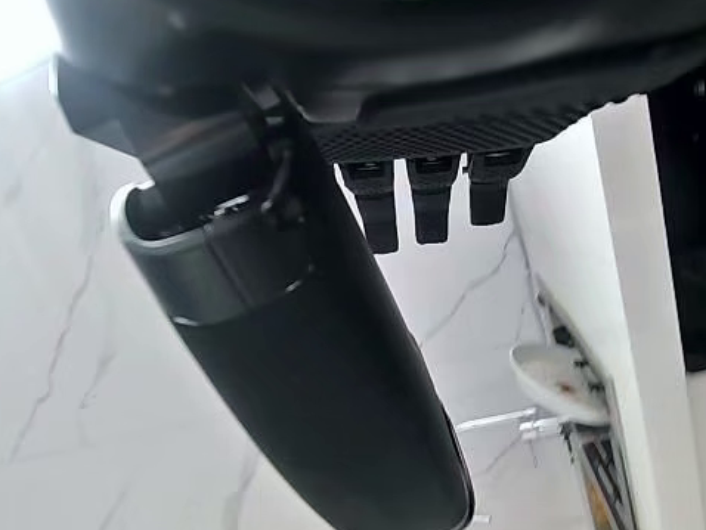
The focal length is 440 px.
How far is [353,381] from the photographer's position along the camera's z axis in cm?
6.4

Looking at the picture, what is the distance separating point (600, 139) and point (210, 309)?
0.357 m

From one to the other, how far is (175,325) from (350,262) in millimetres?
26

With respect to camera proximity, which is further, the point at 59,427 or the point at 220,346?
the point at 59,427

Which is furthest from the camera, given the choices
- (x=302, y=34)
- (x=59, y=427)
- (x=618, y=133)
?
(x=59, y=427)

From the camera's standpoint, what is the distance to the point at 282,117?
0.055 metres

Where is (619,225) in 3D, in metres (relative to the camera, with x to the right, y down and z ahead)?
(0.211, -0.032, 0.343)

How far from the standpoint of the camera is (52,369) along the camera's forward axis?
40.96 inches

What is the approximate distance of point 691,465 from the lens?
36.3cm

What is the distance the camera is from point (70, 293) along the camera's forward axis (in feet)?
3.228

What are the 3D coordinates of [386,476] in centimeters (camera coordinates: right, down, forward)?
(0.5, 3.4, 7.0)

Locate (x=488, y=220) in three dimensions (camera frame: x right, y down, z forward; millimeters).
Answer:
(55, -18, 178)

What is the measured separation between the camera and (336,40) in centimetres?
4.9

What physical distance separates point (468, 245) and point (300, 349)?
2.695 ft

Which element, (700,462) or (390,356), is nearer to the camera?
(390,356)

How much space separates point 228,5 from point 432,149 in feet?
0.158

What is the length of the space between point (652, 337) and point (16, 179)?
3.673ft

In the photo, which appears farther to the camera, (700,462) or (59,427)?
(59,427)

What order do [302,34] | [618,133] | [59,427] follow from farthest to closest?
[59,427], [618,133], [302,34]

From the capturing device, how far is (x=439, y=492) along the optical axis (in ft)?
0.244

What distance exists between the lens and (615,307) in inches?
14.98

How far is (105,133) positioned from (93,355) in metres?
1.121

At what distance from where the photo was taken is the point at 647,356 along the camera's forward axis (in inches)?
14.14
